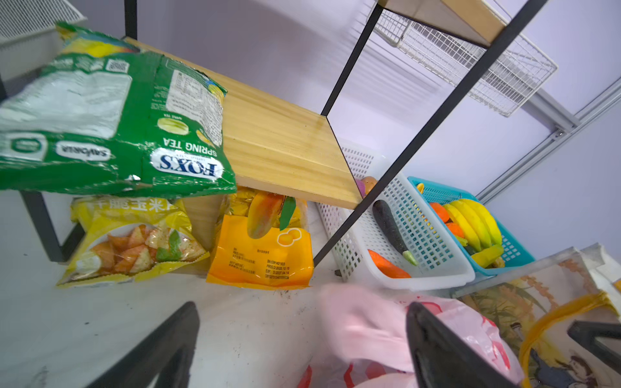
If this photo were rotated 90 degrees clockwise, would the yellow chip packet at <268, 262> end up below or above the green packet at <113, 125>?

below

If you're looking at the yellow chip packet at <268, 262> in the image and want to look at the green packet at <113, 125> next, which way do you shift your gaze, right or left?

left

